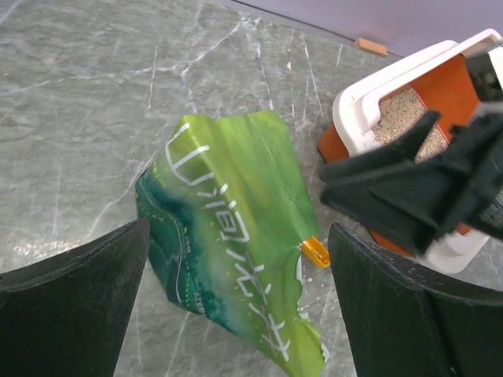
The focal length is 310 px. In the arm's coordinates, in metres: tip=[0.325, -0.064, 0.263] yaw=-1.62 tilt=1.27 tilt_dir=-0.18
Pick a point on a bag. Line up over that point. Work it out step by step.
Bag: at (228, 228)
Going straight down, the gripper lands at: (184, 259)
Gap right in the image ≈ 0.020 m
Gap up in the image ≈ 0.018 m
Image right, in the arm's axes = (cos(yaw), sin(yaw)) = (cos(-1.62), sin(-1.62)) = (-0.049, -0.999)
Image up, in the arm's axes = (-sin(yaw), cos(yaw)) = (0.999, -0.049)
Move = gap right * image right + gap up * image up = 0.020 * (-0.049, -0.999) + 0.018 * (0.999, -0.049) = (0.017, -0.021) m
Goal = tip + move = (0.325, -0.064) + (0.017, -0.021) = (0.342, -0.085) m
Length of the move = sqrt(0.017^2 + (-0.021)^2) = 0.027 m
Lined up to begin with (within 0.02 m)? 0.027 >= 0.02, so no
